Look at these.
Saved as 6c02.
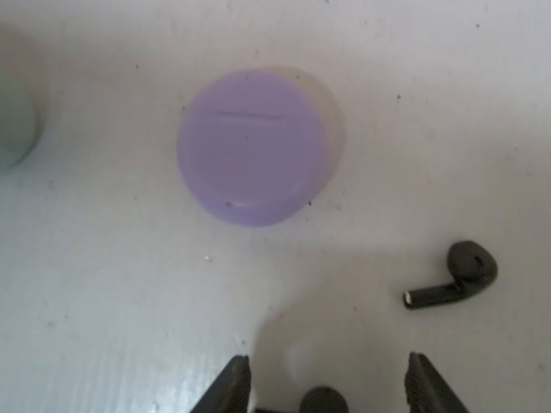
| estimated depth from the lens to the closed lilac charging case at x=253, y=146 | 9.6 centimetres |
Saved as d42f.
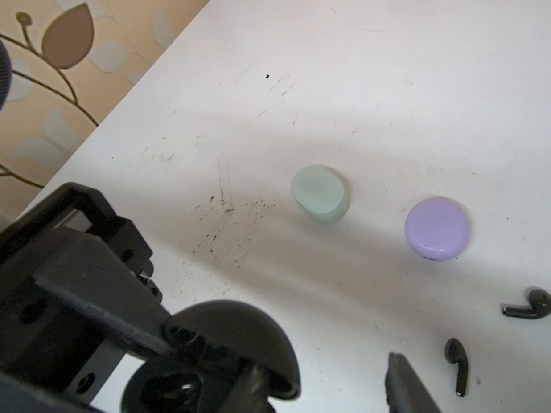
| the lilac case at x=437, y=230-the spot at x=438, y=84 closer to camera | the lilac case at x=437, y=230 |
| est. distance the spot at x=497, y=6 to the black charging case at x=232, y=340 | 45.5 centimetres |
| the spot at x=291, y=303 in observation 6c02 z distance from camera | 10.7 centimetres |
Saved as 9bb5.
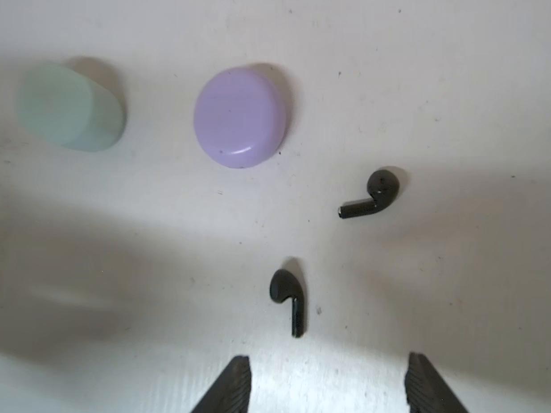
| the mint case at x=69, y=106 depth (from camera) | 18.8 centimetres |
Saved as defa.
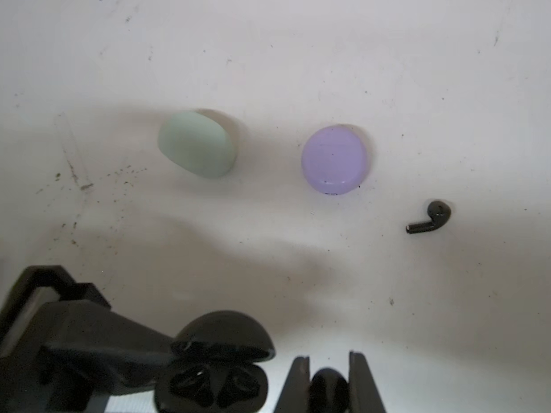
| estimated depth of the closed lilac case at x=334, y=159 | 21.1 centimetres |
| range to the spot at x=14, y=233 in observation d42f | 13.1 centimetres |
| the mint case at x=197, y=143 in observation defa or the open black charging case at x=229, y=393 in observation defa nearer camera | the open black charging case |
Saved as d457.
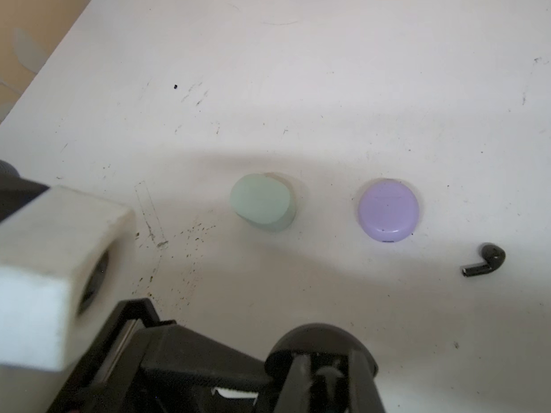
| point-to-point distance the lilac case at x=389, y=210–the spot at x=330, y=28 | 25.8 centimetres |
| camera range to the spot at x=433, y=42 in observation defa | 23.3 centimetres |
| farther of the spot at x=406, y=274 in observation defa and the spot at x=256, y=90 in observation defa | the spot at x=256, y=90 in observation defa |
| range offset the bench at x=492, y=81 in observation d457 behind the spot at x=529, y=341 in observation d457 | 8.5 centimetres |
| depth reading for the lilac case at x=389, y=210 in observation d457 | 22.6 centimetres |
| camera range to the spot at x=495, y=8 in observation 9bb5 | 13.1 centimetres |
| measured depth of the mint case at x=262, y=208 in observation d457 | 26.2 centimetres |
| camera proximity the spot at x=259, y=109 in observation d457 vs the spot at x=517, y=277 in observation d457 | the spot at x=517, y=277 in observation d457 |
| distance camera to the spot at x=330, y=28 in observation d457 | 36.9 centimetres |
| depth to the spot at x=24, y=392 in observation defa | 13.6 centimetres |
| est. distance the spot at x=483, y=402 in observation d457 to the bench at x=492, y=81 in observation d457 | 26.2 centimetres |
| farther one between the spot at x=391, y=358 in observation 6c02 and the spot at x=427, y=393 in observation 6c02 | the spot at x=391, y=358 in observation 6c02 |
